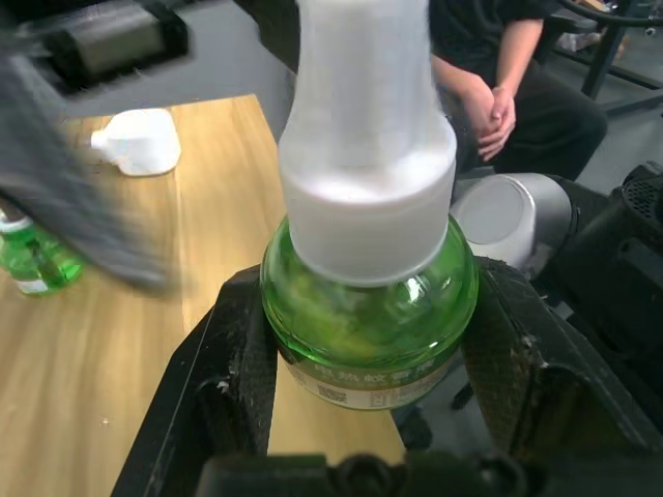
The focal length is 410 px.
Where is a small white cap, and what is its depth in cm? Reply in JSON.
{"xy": [367, 147], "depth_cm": 5.6}
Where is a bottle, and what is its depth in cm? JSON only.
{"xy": [369, 280], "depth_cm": 6.4}
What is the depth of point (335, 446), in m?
0.19
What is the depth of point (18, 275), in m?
0.26
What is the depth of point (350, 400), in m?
0.08
